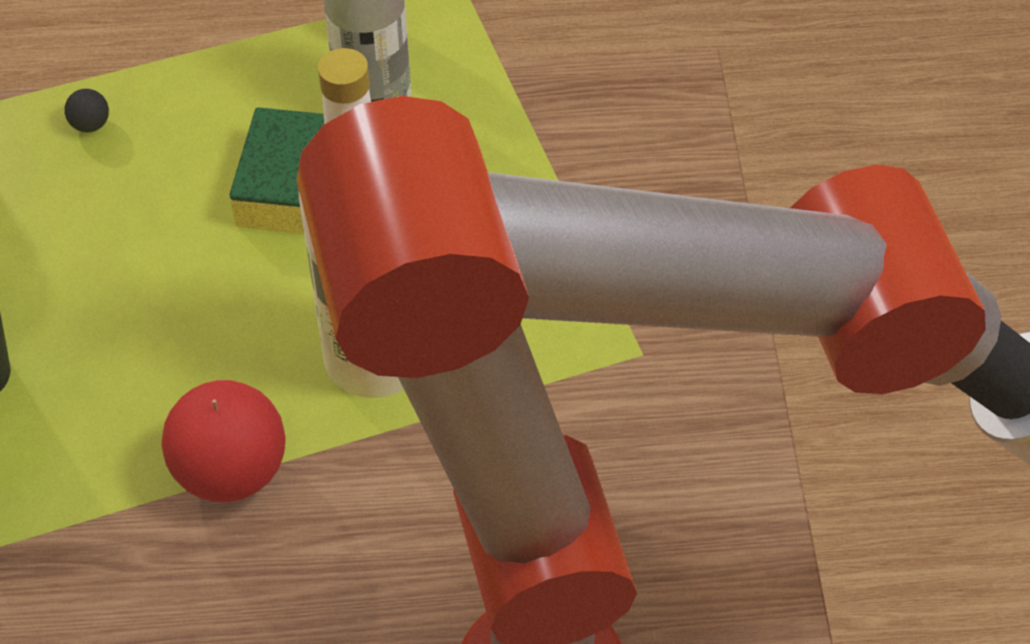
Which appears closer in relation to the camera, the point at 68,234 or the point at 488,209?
the point at 488,209

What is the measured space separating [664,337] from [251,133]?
0.359m

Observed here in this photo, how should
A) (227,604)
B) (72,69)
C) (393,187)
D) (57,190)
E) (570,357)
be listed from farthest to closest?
(72,69) → (57,190) → (570,357) → (227,604) → (393,187)

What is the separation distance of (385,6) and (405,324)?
0.653 m

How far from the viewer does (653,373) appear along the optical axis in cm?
136.4

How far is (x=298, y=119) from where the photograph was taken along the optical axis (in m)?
1.463

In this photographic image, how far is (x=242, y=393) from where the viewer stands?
49.94 inches

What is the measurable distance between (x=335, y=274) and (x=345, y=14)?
25.76 inches

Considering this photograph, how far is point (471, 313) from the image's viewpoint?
79.5 centimetres

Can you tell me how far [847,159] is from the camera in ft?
8.823

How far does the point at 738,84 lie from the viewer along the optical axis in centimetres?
277.8

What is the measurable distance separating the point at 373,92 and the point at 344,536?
1.217 ft

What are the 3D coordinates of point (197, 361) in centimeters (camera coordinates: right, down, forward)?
(-23.3, 2.9, 137.3)

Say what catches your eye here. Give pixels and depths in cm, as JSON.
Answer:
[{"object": "sponge", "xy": [272, 170], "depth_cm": 143.2}]

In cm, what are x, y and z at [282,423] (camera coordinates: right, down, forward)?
(-16.0, 6.9, 128.6)

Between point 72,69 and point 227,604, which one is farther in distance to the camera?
point 72,69

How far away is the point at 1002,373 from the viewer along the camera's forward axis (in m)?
1.045

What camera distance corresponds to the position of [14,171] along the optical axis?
1484mm
